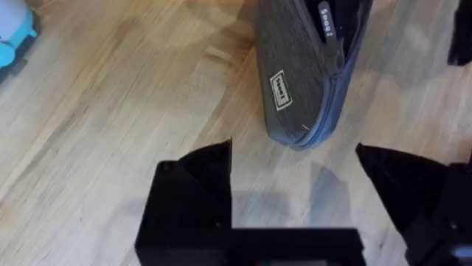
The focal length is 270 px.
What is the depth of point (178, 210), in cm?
11.3
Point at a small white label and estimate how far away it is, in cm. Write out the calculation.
Pixel: (282, 98)
Edge pixels: (275, 74), (285, 107)
Size in the image = sqrt((285 - 275)^2 + (107 - 74)^2) = 34 px
Physical size ≈ 3.7 cm
Depth = focal length * physical size / size in the image = 270 * 3.7 / 34 = 29.4 cm
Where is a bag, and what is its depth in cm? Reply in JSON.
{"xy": [310, 29], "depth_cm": 23.0}
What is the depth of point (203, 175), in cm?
14.0
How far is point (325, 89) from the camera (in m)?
0.224
